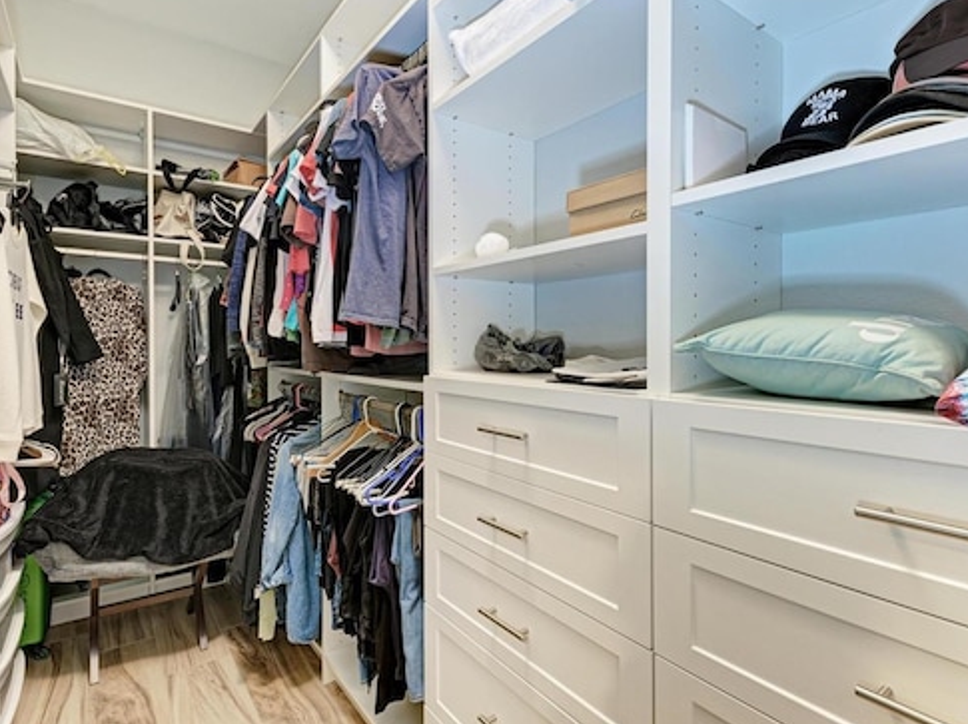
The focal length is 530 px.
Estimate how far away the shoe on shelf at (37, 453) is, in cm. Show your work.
Endpoints: (16, 456), (61, 457)
Actual size: about 17.4 cm
Size in pixels = sqrt((61 - 16)^2 + (457 - 456)^2) = 45 px
Depth = focal length * actual size / size in pixels = 530 * 17.4 / 45 = 204.9 cm
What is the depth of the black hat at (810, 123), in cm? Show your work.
Endpoints: (747, 171), (890, 79)
Actual size: about 23.8 cm
Size in pixels = sqrt((890 - 747)^2 + (171 - 79)^2) = 170 px
Depth = focal length * actual size / size in pixels = 530 * 23.8 / 170 = 74.2 cm
